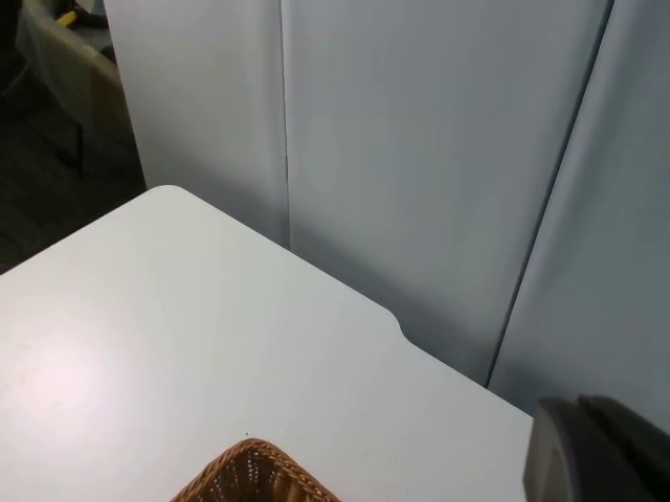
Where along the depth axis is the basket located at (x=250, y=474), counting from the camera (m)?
The distance from the camera to the basket located at (x=250, y=474) is 0.70 metres.

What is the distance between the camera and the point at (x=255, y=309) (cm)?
The distance between the lens and the point at (x=255, y=309) is 91 centimetres.

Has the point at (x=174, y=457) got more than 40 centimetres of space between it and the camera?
yep

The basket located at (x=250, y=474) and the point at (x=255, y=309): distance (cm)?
The Euclidean distance from the basket located at (x=250, y=474) to the point at (x=255, y=309) measures 26 centimetres.

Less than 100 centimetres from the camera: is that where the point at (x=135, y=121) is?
nope

